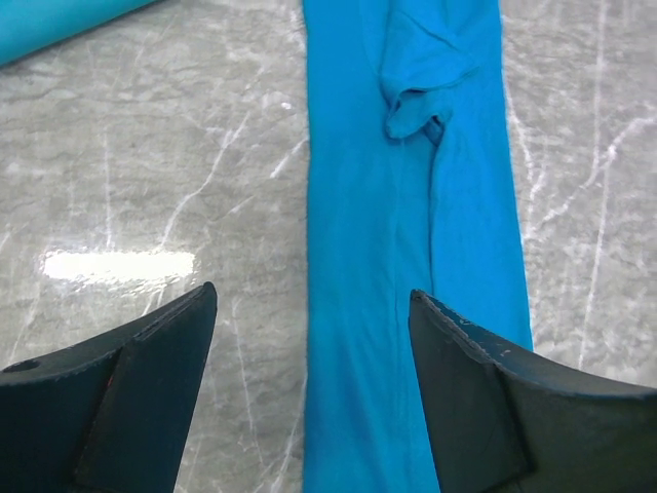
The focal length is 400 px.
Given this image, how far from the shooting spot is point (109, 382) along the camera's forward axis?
0.078 metres

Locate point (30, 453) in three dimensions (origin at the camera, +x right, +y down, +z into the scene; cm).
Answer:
(-4.5, 3.1, 6.1)

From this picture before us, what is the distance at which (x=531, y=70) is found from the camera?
459 mm

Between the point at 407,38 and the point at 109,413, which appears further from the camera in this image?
the point at 407,38

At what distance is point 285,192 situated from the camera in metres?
0.334

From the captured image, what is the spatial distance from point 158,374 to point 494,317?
350 mm

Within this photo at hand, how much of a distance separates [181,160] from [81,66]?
97 mm

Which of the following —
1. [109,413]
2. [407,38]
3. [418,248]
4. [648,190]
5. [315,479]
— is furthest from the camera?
[648,190]

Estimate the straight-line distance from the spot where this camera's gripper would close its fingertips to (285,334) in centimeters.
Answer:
17.7

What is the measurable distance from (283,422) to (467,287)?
20.6 cm

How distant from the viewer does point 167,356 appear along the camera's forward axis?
10.6 centimetres

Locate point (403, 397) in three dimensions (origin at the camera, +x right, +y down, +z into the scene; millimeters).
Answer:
(65, 126, 340)

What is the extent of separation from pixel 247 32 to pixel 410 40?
0.159 m

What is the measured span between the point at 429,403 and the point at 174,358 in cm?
7.5

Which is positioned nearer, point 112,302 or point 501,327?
point 112,302

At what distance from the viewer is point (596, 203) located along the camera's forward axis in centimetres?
46.4

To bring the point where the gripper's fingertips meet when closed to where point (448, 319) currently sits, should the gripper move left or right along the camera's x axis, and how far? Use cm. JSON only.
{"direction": "right", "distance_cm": 3.9}

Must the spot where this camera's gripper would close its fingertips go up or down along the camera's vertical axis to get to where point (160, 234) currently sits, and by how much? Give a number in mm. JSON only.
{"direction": "up", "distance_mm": 28}

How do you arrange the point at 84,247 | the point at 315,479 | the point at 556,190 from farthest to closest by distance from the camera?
the point at 556,190
the point at 315,479
the point at 84,247

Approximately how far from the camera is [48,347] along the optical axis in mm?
262

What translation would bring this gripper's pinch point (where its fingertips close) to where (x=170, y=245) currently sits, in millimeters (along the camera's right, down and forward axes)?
(-110, -20, 148)

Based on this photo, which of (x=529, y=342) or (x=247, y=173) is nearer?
(x=247, y=173)

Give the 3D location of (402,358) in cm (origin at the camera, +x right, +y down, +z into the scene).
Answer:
(6.5, 9.5, 34.6)

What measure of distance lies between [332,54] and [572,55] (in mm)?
328

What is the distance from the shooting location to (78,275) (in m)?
0.274

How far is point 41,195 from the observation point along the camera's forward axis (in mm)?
273

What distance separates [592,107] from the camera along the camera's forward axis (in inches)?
19.18
